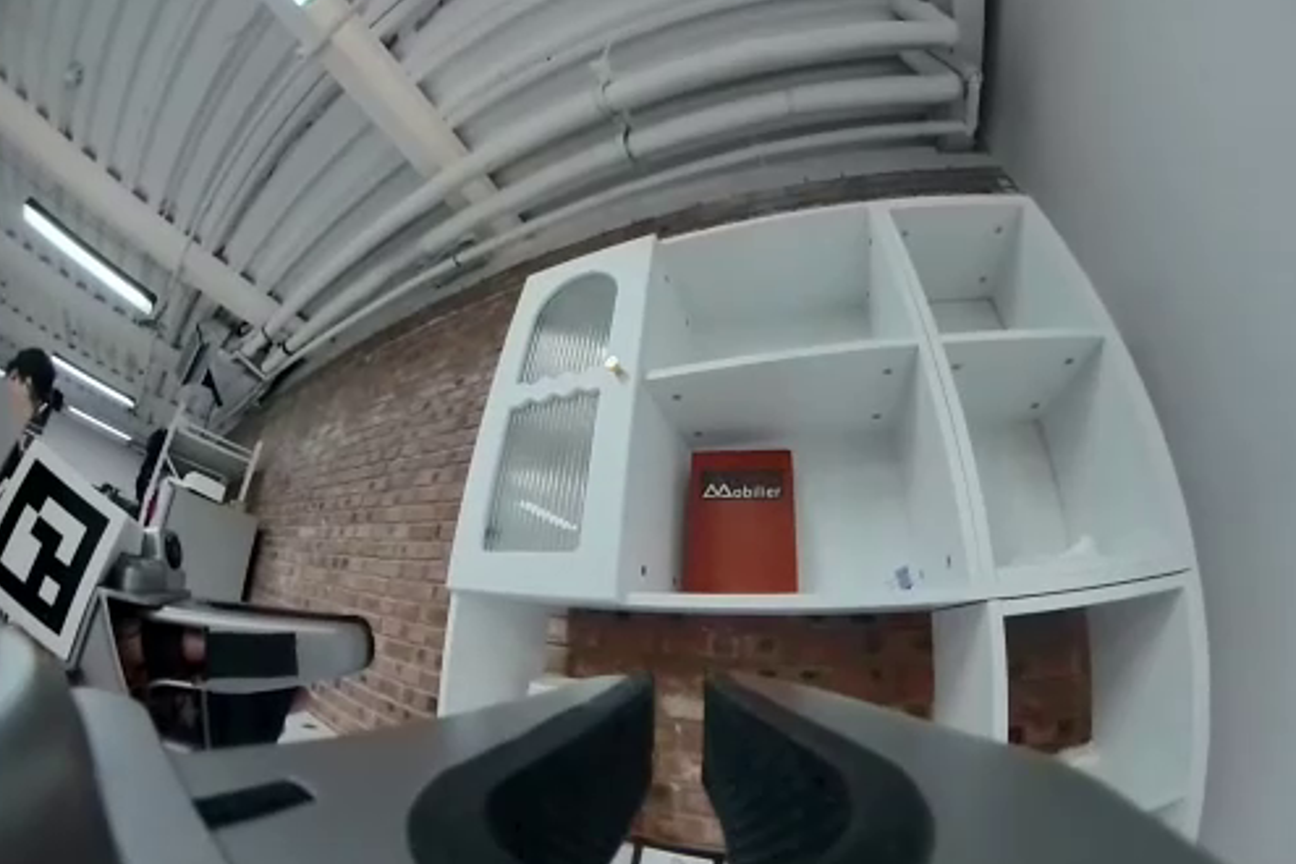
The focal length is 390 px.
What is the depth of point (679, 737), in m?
0.655
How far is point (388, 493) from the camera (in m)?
1.196
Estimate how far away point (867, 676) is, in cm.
59.5
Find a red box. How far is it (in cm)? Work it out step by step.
Pixel: (739, 506)
Edge pixels: (687, 522), (794, 522)
Size in the image = 794 - 687 = 107 px
Real size ≈ 17.0 cm
Distance = focal length * real size / size in the image = 390 * 17.0 / 107 = 62.0 cm
